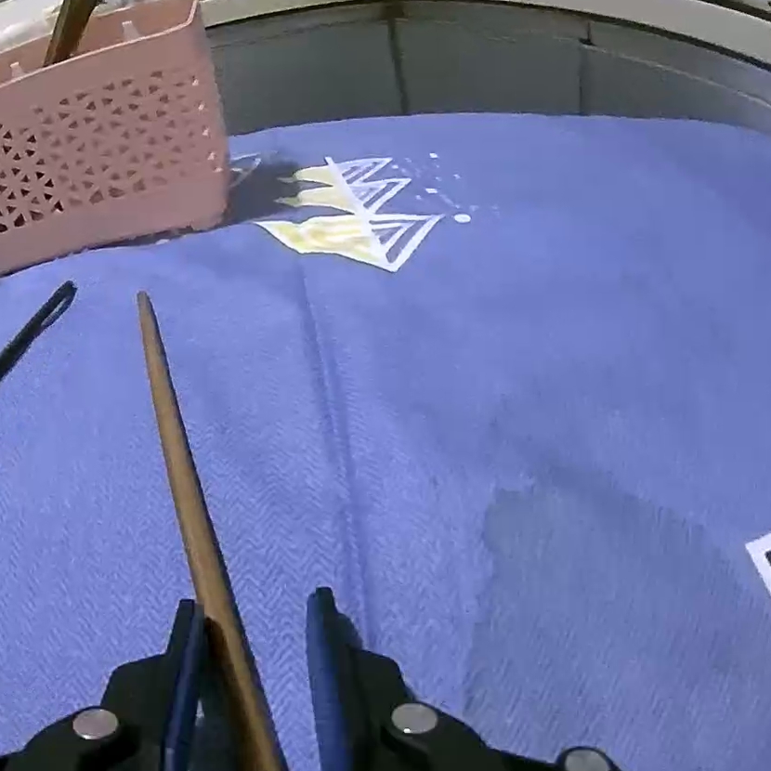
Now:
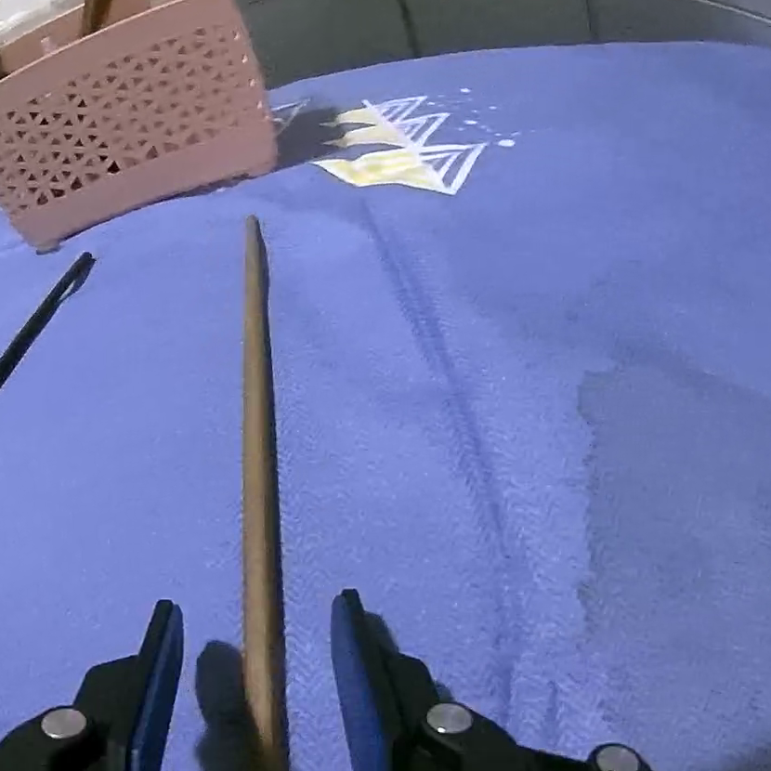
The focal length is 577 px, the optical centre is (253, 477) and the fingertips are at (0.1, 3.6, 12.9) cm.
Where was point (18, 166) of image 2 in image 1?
out of view
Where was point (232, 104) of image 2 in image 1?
[182, 153]
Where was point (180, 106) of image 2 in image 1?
[130, 150]
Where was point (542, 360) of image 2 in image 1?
[452, 475]
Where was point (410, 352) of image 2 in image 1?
[314, 451]
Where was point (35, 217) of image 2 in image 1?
out of view
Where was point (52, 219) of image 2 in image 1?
out of view
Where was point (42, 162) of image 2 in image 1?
out of view
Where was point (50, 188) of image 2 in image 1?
out of view
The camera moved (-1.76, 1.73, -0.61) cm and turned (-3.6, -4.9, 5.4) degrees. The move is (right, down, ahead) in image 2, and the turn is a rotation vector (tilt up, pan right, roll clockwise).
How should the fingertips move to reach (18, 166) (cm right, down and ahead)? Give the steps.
Match in image 1: out of view, so can't triangulate
Depth by eye ≈ 25.3 cm
Right of the camera ≈ -12.4 cm
Down from the camera ≈ -16.4 cm
Offset = (right, down, depth) − fingertips = (-12.4, -16.4, 25.3) − (0.1, 3.6, 12.9) = (-12.5, -20.0, 12.4) cm
Is that point where the fingertips would close? no
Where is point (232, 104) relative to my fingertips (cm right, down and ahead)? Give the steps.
Match in image 1: (182, 153)
Lens distortion: too large to triangulate
Depth by eye ≈ 24.4 cm
Right of the camera ≈ -1.0 cm
Down from the camera ≈ -18.6 cm
Offset = (right, down, depth) − fingertips = (-1.0, -18.6, 24.4) − (0.1, 3.6, 12.9) = (-1.1, -22.2, 11.5) cm
Is that point where the fingertips would close? no
